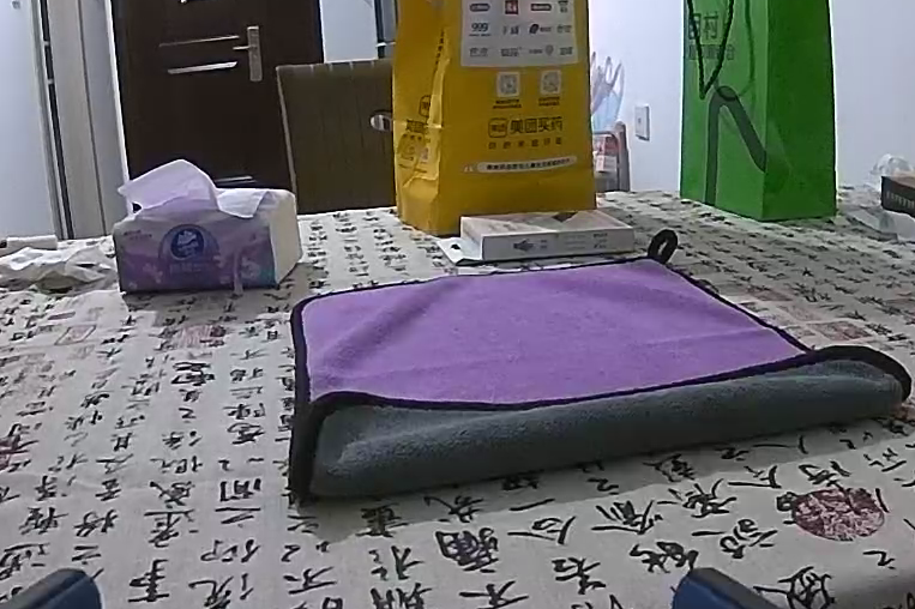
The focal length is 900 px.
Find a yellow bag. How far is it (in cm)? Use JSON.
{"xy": [491, 62], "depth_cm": 78.3}
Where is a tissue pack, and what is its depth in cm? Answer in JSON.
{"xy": [203, 242], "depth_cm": 69.3}
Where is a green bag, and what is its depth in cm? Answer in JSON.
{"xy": [760, 86], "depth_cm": 81.5}
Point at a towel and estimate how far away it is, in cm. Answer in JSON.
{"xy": [545, 338], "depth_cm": 52.5}
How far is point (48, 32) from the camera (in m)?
3.873
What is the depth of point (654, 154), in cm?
216.9
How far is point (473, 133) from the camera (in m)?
0.808
